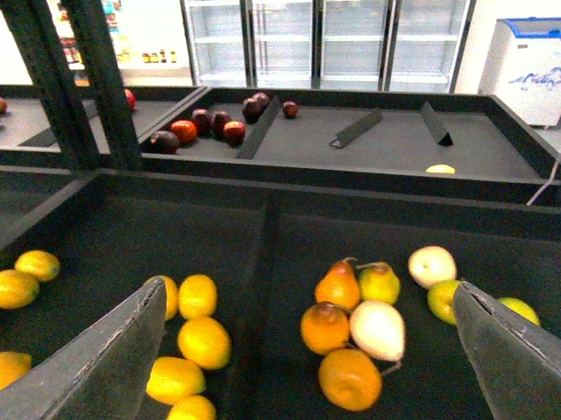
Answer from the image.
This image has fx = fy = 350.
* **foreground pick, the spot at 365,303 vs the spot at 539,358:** spot at 539,358
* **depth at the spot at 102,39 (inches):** 30.1
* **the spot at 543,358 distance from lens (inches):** 2.7
